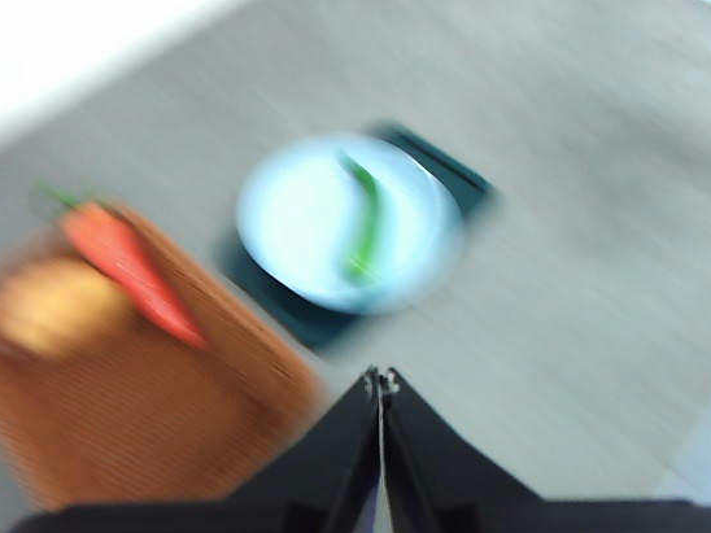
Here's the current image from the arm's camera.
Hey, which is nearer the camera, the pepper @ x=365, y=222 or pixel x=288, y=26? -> The pepper @ x=365, y=222 is closest.
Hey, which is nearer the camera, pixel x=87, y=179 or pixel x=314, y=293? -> Pixel x=314, y=293 is closest.
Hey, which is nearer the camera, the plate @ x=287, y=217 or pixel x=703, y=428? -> Pixel x=703, y=428 is closest.
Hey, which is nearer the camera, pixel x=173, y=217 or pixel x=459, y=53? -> Pixel x=173, y=217 is closest.
